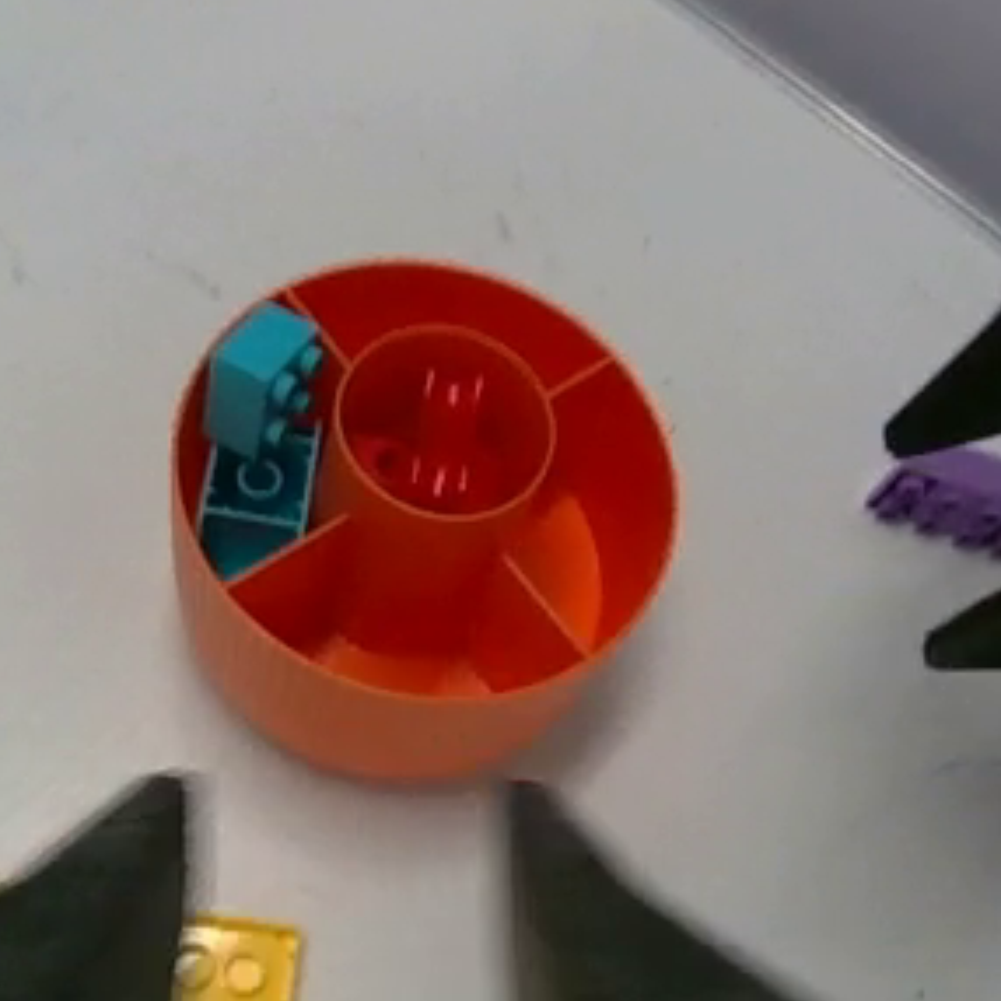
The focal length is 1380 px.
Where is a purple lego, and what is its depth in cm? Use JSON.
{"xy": [974, 498], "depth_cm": 51.0}
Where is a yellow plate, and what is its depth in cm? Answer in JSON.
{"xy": [236, 967], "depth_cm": 42.0}
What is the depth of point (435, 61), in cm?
59.6
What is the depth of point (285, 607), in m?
0.408
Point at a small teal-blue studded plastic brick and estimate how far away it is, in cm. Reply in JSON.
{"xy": [267, 358], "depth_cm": 39.8}
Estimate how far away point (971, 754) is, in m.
0.497
